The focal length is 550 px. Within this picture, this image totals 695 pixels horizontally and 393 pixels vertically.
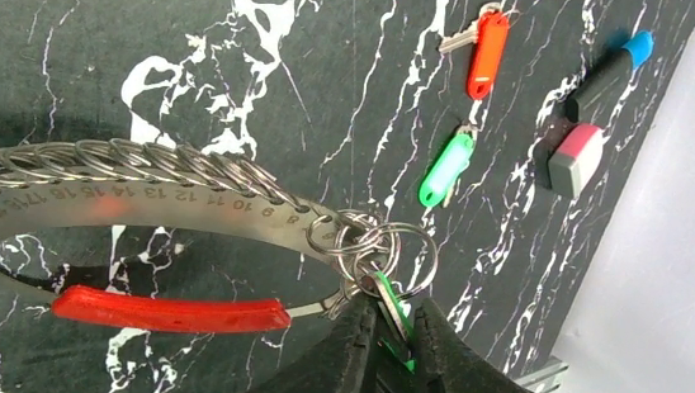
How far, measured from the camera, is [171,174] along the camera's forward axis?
14.0 centimetres

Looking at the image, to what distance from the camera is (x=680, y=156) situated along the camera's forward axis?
0.58 metres

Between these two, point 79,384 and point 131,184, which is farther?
point 79,384

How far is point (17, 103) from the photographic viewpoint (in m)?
0.17

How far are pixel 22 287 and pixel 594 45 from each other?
0.39 m

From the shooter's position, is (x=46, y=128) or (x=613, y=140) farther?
(x=613, y=140)

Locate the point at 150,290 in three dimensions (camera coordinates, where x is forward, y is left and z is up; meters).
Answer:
(0.223, 0.078, -0.038)

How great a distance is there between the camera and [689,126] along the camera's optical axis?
0.58 metres

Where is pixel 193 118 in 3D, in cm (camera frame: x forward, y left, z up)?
(21.1, 5.6, 2.8)

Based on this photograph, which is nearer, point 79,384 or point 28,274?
point 28,274

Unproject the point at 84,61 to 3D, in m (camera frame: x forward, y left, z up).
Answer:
(0.179, 0.080, 0.041)

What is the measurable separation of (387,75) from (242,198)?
0.14m

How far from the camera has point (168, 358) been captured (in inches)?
9.47

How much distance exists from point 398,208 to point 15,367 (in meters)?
0.19

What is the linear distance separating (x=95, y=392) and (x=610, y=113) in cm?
44.6

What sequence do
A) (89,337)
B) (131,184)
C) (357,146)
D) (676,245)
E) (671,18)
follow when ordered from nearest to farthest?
(131,184), (89,337), (357,146), (671,18), (676,245)

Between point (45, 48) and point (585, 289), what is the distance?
0.61 meters

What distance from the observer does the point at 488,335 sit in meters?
0.47

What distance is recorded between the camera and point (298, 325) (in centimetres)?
29.1

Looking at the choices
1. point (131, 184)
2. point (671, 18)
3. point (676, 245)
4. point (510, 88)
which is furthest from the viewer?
point (676, 245)

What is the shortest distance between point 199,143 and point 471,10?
0.540ft

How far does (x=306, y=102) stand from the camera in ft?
0.80

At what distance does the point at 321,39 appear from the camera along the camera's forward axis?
23.6 cm
